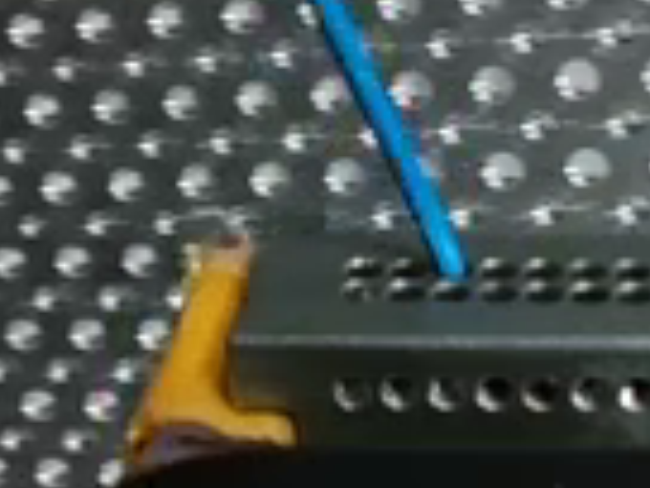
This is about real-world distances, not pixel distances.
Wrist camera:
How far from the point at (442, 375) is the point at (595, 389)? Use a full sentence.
The point at (595, 389) and the point at (442, 375) sit about 1.2 cm from each other.
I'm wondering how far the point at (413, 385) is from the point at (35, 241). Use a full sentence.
The real-world distance between the point at (35, 241) and the point at (413, 385) is approximately 28.6 cm.
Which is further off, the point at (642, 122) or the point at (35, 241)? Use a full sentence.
Out of the point at (642, 122) and the point at (35, 241), the one further from the camera is the point at (35, 241).
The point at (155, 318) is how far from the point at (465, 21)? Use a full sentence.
The direct distance between the point at (465, 21) and the point at (155, 318) works out to 11.6 cm.
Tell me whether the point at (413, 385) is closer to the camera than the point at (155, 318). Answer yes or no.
yes
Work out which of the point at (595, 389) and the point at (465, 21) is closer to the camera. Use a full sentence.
From the camera's viewpoint, the closer of the point at (595, 389) and the point at (465, 21) is the point at (595, 389).
